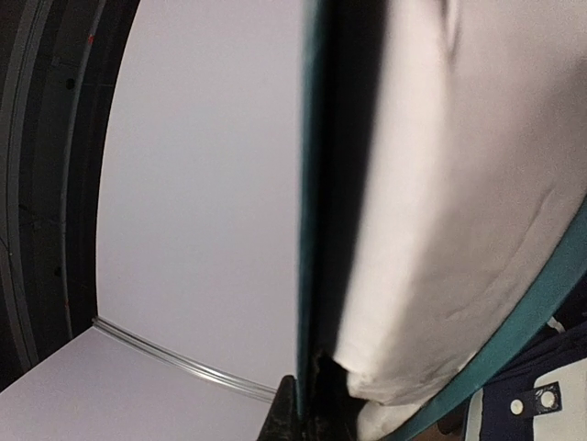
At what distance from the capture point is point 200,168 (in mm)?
665

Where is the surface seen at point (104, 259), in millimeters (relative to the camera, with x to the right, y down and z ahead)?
(-569, 85, 766)

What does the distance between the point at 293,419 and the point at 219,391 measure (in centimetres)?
79.9

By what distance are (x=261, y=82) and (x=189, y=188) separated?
0.952ft

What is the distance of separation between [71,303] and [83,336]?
96.97 inches

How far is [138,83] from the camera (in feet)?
2.099

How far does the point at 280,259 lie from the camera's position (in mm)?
685

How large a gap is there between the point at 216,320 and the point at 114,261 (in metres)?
0.343

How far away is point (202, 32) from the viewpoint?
0.592 m

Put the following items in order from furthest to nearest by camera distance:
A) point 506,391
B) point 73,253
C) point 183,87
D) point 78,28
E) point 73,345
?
point 73,253
point 78,28
point 73,345
point 183,87
point 506,391

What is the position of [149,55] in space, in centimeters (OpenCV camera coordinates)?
(-37.7, -43.2, 62.0)

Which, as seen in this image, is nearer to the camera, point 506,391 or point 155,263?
point 506,391

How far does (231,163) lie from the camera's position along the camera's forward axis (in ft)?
2.143

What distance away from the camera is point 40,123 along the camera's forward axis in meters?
1.848

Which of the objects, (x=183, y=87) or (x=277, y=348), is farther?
(x=277, y=348)

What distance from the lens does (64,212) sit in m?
2.054

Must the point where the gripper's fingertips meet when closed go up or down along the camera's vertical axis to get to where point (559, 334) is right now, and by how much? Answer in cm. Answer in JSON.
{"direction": "down", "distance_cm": 4.4}

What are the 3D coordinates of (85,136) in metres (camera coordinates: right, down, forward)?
(-2.001, -0.868, 2.306)

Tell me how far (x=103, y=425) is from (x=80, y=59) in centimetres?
293.1

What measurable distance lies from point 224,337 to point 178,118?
0.556 m

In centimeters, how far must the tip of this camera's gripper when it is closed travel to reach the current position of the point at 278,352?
70.0

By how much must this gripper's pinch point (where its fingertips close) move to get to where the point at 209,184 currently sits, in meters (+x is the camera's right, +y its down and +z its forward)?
(-0.207, -0.156, 0.577)

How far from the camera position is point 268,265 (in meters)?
0.693

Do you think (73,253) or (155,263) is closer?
(155,263)

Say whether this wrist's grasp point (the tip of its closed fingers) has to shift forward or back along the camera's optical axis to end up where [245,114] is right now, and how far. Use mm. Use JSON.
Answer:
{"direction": "forward", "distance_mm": 531}

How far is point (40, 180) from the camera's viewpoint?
2.001 meters

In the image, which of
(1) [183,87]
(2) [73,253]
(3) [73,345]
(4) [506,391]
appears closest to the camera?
(4) [506,391]
